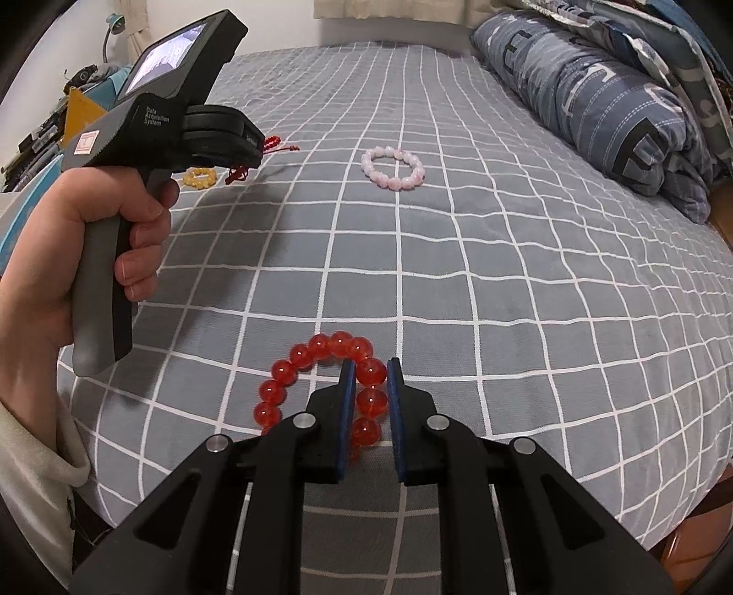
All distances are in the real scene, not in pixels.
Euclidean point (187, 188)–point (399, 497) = 0.35 m
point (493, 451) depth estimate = 0.07 m
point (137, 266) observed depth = 0.11 m
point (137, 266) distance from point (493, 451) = 0.18 m
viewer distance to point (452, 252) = 0.20 m
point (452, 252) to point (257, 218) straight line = 0.16 m
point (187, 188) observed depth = 0.26 m
